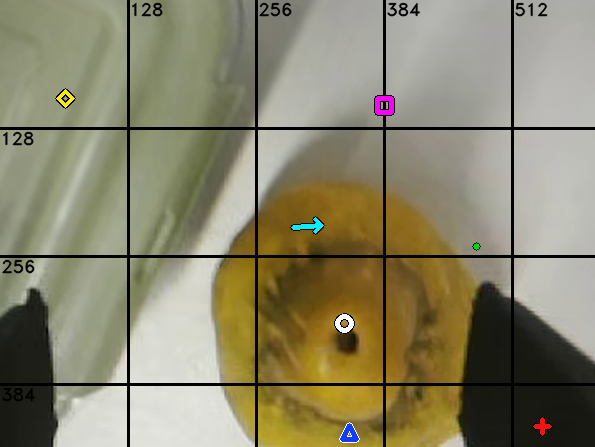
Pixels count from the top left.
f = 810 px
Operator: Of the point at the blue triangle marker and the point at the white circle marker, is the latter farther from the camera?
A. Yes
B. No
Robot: B. No
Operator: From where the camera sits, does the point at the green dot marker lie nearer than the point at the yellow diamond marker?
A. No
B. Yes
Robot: A. No
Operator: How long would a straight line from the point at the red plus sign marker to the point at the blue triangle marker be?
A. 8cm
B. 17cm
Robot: A. 8cm
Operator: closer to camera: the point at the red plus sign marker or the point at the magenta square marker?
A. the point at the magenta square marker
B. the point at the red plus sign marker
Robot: B. the point at the red plus sign marker
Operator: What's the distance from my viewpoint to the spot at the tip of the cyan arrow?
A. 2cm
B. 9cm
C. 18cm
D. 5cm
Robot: C. 18cm
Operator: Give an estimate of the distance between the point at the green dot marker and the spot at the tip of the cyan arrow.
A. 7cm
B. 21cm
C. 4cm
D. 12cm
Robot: A. 7cm
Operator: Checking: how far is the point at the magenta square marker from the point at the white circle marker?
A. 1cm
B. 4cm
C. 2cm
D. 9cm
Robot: D. 9cm
